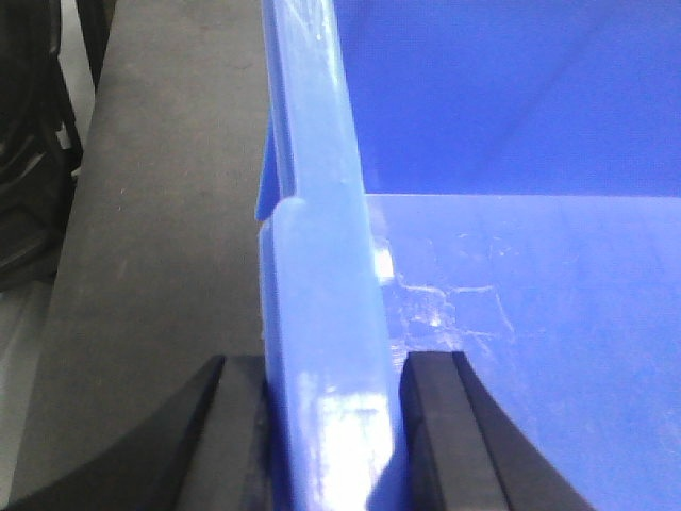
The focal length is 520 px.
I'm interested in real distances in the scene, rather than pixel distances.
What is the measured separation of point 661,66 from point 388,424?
0.249m

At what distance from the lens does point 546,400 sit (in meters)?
0.274

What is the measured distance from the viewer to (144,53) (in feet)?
2.471

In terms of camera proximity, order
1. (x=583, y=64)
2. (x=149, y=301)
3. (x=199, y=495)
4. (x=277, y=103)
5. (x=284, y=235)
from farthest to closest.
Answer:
(x=149, y=301), (x=583, y=64), (x=277, y=103), (x=284, y=235), (x=199, y=495)

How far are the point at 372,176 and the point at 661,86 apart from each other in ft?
0.505

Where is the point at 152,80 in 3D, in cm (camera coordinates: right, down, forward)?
(-23.4, -20.7, 72.2)

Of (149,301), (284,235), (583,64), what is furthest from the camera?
(149,301)

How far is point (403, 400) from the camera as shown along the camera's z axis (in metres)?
0.087

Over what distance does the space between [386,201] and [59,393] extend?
325 millimetres

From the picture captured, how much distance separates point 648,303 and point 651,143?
0.098 m

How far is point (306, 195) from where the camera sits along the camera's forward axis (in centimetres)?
10.1

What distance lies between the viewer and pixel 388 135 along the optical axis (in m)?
0.285

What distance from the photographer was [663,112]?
0.937 feet

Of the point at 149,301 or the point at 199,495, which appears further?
the point at 149,301

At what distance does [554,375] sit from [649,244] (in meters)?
0.127

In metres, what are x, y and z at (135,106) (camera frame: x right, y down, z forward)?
(-0.245, -0.163, 0.687)

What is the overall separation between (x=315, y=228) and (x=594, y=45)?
207 millimetres

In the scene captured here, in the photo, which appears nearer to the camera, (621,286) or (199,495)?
(199,495)

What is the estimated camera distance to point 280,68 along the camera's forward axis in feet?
0.383

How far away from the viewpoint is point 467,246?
0.328 metres

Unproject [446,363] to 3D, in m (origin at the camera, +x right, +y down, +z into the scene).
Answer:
(0.022, 0.023, 0.094)

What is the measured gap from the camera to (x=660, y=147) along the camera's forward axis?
31.4 centimetres

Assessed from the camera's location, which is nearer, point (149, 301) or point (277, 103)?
point (277, 103)
